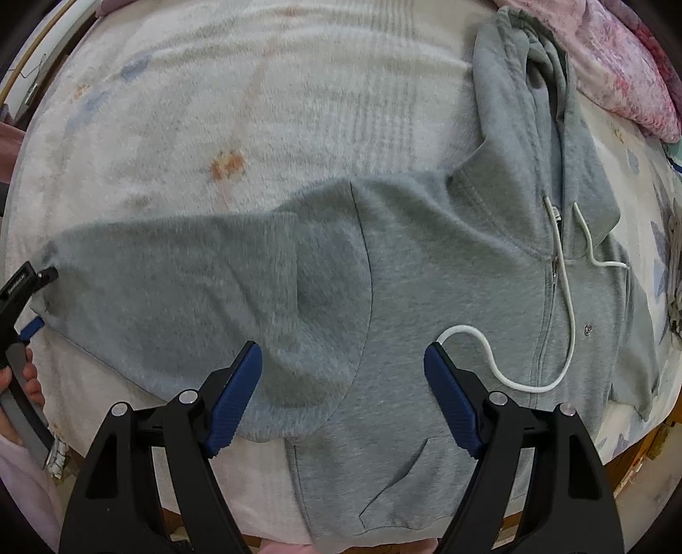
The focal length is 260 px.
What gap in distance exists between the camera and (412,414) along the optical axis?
0.185 m

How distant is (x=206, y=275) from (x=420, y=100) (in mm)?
237

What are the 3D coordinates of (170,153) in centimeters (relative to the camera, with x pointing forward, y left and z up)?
(17.7, 15.5, 11.0)

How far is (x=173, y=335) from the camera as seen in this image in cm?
18.0

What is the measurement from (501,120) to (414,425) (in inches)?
11.26

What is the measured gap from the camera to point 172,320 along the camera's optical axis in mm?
180

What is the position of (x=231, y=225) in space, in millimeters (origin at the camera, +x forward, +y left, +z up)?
(180, 82, 37)

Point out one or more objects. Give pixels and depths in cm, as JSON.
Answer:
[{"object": "grey zip hoodie", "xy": [426, 277], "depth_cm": 18.6}, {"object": "white drawstring", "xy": [503, 379], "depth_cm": 18.5}, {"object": "bed", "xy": [255, 85], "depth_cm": 18.1}]

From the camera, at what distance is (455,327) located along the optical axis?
0.612 feet

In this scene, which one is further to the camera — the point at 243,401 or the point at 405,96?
the point at 405,96

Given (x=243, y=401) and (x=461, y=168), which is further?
(x=461, y=168)

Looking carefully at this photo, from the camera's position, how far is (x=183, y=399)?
0.211 ft

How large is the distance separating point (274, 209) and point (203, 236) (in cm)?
6.1

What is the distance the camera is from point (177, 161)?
178mm

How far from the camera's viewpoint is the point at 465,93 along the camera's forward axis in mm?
187

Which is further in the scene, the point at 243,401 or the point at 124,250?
the point at 124,250

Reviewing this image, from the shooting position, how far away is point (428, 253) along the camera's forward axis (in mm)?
185

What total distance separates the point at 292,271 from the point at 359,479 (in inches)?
7.73
